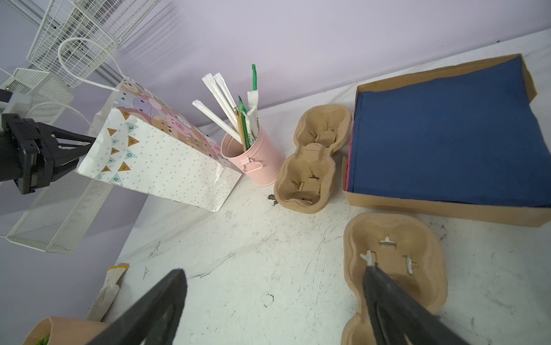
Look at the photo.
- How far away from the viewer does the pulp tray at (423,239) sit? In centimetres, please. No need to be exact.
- 23 centimetres
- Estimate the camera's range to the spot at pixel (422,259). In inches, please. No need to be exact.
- 9 inches
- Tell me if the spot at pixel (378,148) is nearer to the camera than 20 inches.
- yes
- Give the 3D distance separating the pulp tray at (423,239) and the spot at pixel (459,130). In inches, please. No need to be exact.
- 6 inches
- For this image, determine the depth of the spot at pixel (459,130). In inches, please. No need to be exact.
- 10 inches
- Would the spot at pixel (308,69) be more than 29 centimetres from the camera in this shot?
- yes
